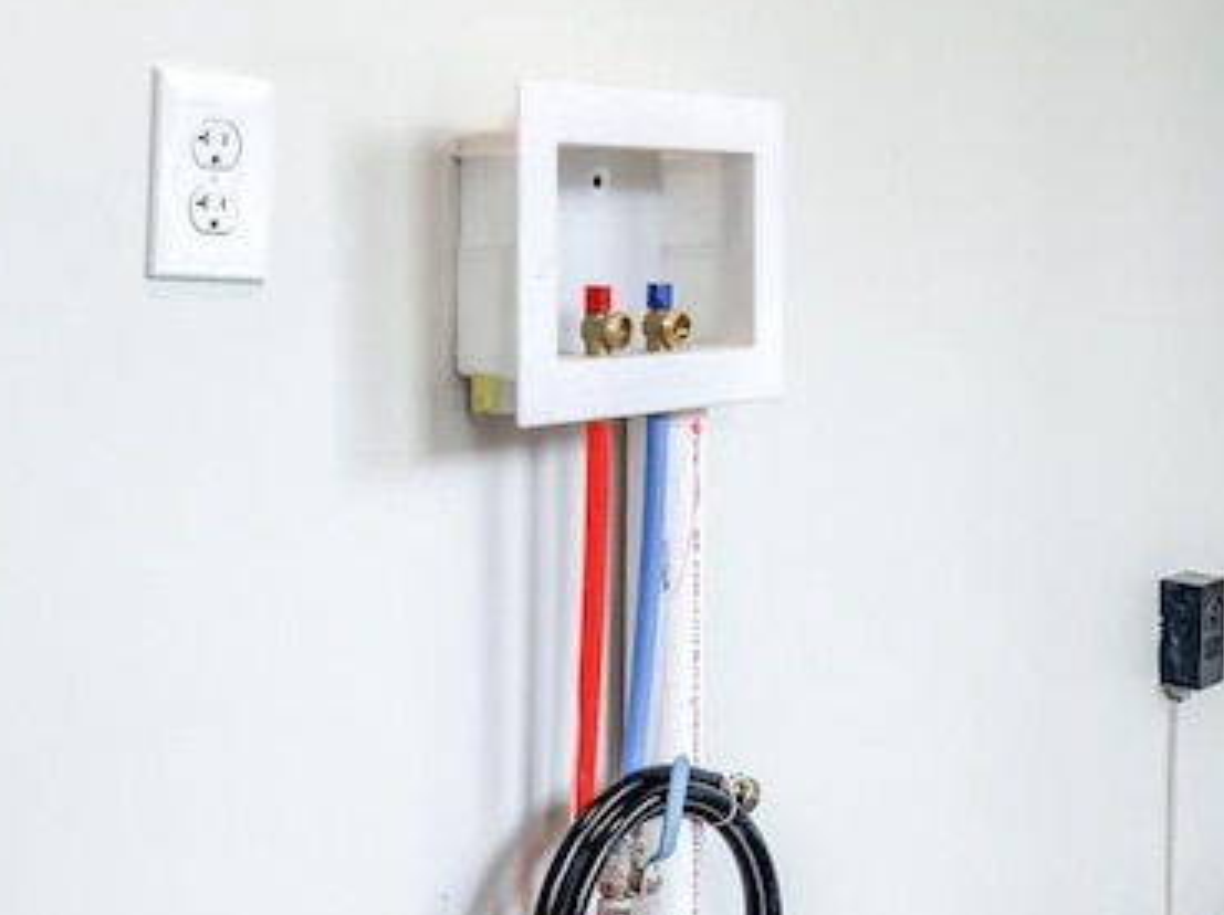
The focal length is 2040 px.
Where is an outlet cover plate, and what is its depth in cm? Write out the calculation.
Location: (210, 177)
Endpoints: (207, 280), (210, 71)
Span in the image = sqrt((210 - 207)^2 + (280 - 71)^2) = 209 px
Physical span: about 11.4 cm
Distance from the camera = focal length * physical span / span in the image = 2040 * 11.4 / 209 = 111.3 cm
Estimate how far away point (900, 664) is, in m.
1.634
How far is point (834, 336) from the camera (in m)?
1.556
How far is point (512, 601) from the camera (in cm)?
130.7
